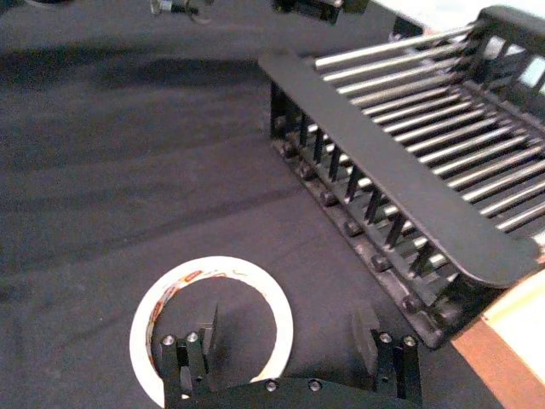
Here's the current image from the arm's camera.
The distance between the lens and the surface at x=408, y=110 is 33.7 cm.
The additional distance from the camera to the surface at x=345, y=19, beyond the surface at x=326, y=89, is 31.0 cm.
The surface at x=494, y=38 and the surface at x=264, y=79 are 24.1 cm apart.
